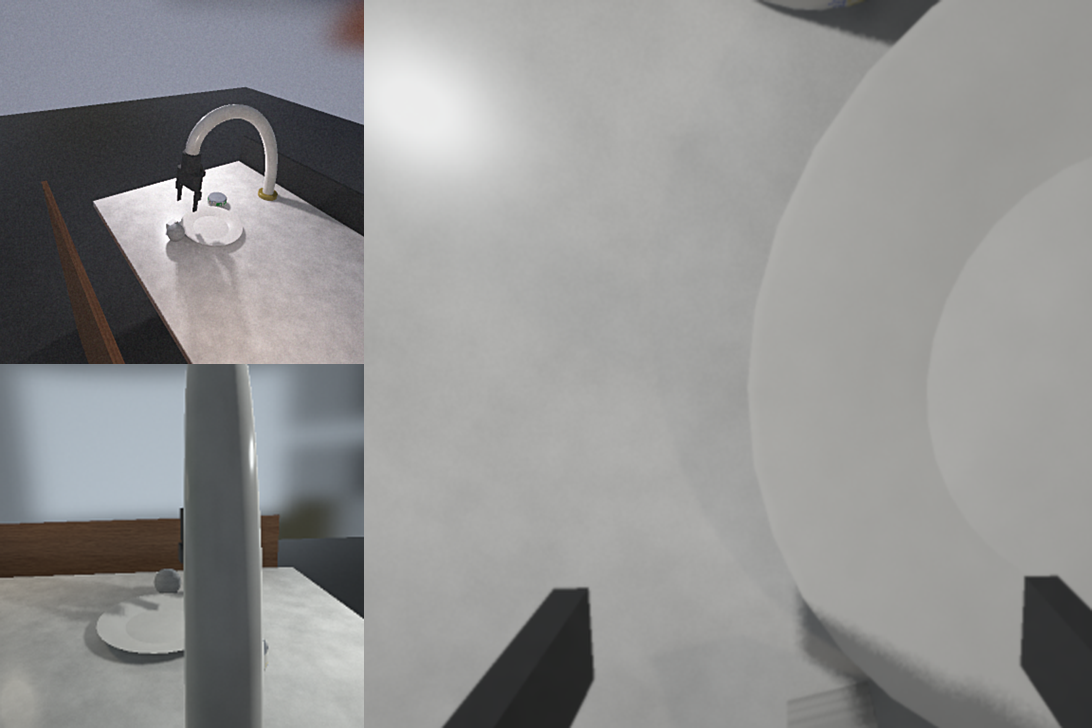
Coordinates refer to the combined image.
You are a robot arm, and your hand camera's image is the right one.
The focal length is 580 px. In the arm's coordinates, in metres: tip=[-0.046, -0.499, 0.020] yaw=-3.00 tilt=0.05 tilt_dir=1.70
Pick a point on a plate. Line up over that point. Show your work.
Plate: at (1062, 360)
Spot straight below the gripper: (802, 532)
Gap right in the picture ≈ 0.077 m
Gap up in the picture ≈ 0.047 m
Picture right, in the arm's axes = (cos(yaw), sin(yaw)) = (cos(-3.00), sin(-3.00)) = (-0.990, -0.141)
Picture up, in the arm's axes = (-sin(yaw), cos(yaw)) = (0.141, -0.990)
Move = gap right · picture right + gap up · picture up = 0.077 · (-0.990, -0.141) + 0.047 · (0.141, -0.990) = (-0.070, -0.057) m
New position = tip + move = (-0.046, -0.499) + (-0.070, -0.057) = (-0.116, -0.556) m
Length of the move = √((-0.070)² + (-0.057)²) = 0.090 m
Already lined up (within 0.02 m)? 0.090 ≥ 0.02, so no
